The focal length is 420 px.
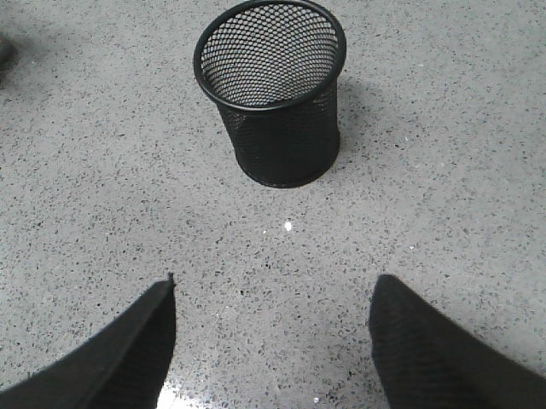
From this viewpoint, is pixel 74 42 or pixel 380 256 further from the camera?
pixel 74 42

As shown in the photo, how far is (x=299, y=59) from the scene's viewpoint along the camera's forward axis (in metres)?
0.298

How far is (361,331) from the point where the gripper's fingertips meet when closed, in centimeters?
15.8

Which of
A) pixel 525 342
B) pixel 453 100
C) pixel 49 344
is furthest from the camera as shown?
pixel 453 100

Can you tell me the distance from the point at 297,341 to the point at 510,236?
6.00 inches

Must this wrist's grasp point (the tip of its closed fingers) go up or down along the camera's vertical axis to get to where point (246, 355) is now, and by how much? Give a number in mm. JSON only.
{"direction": "down", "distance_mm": 67}

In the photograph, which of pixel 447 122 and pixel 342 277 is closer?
pixel 342 277

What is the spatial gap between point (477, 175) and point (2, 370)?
0.346 meters

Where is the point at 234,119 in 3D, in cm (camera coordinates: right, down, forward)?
(-2.5, -4.5, 24.9)

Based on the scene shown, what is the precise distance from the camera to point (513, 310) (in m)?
0.251

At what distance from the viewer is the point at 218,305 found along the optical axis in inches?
10.87

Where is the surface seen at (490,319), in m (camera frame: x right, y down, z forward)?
(0.128, 0.074, 0.251)

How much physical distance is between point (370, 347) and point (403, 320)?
17.7cm

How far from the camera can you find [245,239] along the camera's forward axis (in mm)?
295

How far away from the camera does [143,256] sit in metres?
0.300

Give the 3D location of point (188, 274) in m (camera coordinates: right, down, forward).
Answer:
(-0.060, 0.055, 0.289)

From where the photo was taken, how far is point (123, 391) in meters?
0.076

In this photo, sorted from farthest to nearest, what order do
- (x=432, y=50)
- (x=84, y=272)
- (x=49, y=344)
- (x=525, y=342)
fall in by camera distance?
(x=432, y=50) → (x=84, y=272) → (x=49, y=344) → (x=525, y=342)

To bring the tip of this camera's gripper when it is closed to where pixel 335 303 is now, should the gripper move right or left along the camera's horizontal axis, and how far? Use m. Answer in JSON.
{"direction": "right", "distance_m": 0.037}

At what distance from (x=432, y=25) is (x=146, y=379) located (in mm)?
369

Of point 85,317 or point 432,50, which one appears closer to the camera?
point 85,317

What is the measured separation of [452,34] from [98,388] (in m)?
0.378

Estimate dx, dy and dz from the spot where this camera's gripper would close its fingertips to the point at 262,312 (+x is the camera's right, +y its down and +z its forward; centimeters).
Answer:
(-1.0, 4.4, 15.3)

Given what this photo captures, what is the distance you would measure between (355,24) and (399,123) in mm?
115

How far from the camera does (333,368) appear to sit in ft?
0.821

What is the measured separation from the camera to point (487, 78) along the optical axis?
33.0cm

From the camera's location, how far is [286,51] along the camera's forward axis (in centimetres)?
29.6
